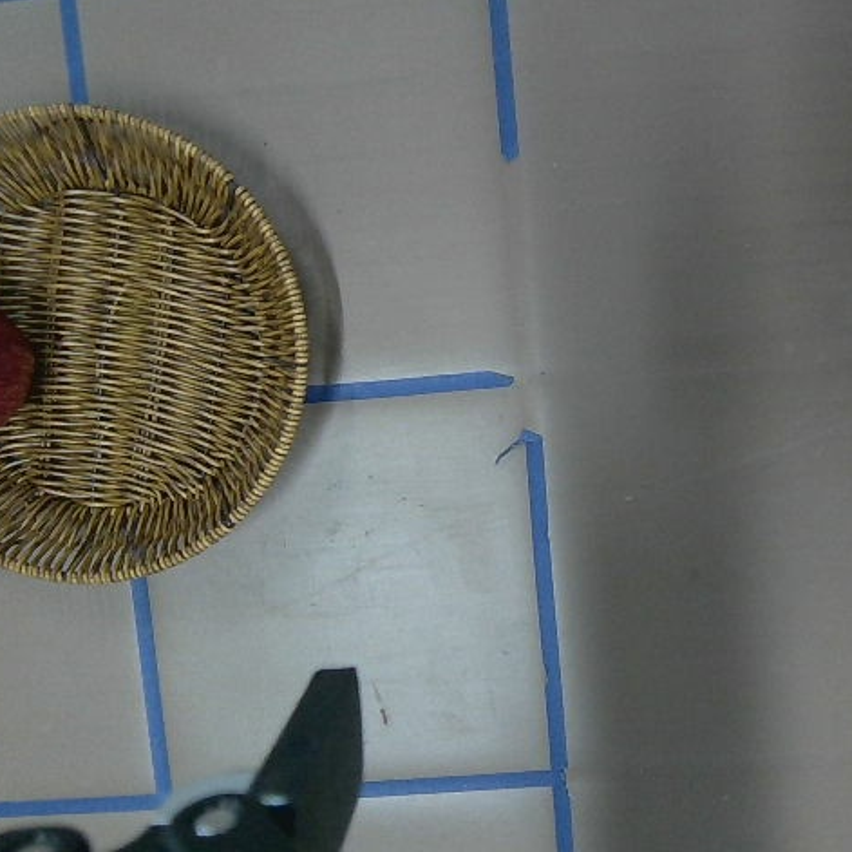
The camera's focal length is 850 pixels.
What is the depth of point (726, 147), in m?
0.456
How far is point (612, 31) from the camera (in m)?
0.450
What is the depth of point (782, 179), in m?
0.458
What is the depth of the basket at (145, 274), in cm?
44.2
